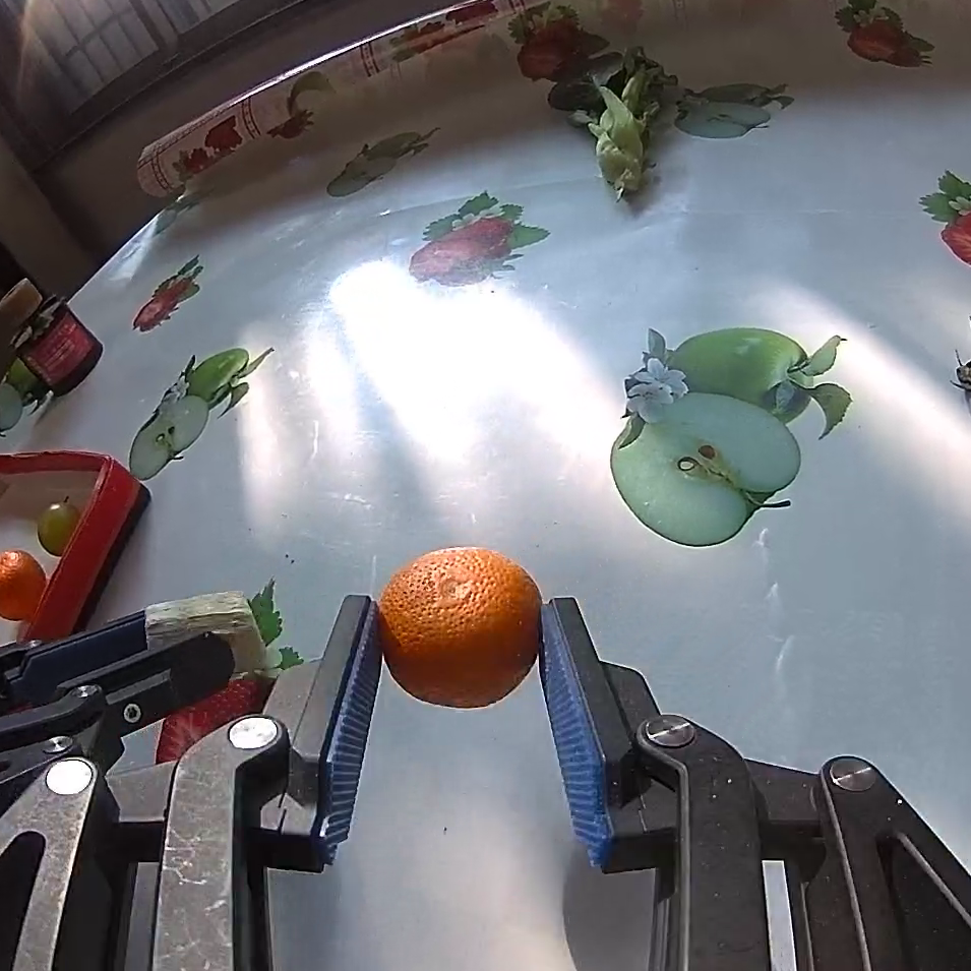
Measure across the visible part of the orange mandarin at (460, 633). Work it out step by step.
Actual size ≈ 3.3 cm
Endpoints: (460, 547), (460, 709)
Size in the image = 709 − 547 = 162 px
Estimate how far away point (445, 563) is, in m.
0.127
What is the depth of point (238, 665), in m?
0.182
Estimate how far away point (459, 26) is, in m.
0.381
